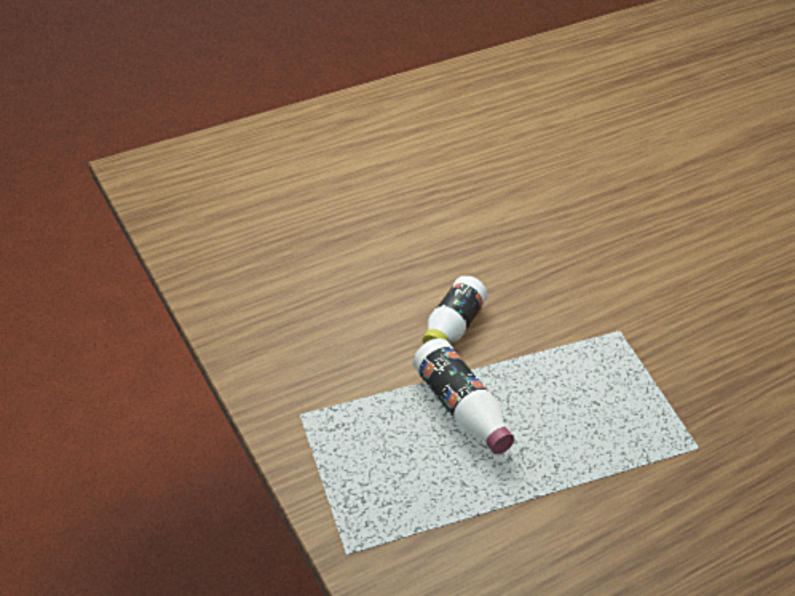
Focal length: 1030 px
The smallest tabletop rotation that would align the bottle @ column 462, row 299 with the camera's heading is 30 degrees.
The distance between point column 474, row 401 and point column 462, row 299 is 17.8 cm.
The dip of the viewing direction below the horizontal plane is 42 degrees.
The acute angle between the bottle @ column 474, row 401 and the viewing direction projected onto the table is 26 degrees.
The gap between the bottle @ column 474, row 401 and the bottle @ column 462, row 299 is 0.7 cm.
